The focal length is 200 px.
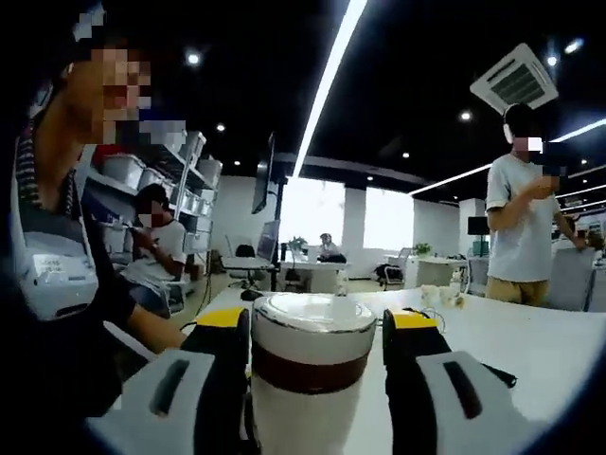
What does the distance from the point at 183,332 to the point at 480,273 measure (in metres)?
2.303

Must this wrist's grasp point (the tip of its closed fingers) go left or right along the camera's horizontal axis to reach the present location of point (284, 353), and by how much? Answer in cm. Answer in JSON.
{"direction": "left", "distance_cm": 2.3}

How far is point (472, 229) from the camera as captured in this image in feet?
9.145

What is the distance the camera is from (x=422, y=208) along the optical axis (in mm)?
4844

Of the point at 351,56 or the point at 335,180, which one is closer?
the point at 351,56

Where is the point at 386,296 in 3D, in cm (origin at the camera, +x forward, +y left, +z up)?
(93.0, -38.4, -38.6)

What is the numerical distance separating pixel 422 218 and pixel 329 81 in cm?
428.4

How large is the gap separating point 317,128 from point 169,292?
3121 millimetres

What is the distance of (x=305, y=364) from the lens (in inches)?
2.68

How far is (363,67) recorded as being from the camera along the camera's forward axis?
177.0 cm

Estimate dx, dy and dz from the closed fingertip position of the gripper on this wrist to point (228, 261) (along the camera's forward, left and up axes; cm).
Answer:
(89.3, 47.4, -16.4)

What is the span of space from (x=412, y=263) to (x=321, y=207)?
93.93 inches

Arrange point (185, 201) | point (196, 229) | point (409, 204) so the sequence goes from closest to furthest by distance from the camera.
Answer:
1. point (185, 201)
2. point (196, 229)
3. point (409, 204)

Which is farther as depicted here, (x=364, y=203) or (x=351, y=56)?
(x=364, y=203)

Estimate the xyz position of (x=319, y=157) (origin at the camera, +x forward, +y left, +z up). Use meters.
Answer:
(4.062, -0.151, 1.343)

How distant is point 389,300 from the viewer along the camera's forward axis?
840 mm

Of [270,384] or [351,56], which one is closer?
[270,384]

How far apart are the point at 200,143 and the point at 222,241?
2.349 m

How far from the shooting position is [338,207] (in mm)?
4686

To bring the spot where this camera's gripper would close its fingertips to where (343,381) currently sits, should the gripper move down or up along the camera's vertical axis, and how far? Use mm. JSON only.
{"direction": "down", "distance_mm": 19}

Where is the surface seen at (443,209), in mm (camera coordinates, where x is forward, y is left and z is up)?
(4868, -3790, 362)

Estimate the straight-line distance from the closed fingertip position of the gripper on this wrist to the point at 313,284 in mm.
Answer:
2502

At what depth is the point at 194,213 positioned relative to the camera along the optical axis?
97.78 inches

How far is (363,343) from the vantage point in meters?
0.076

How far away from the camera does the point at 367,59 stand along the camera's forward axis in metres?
1.621

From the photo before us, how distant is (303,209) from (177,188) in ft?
9.592

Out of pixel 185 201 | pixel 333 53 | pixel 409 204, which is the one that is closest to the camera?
pixel 333 53
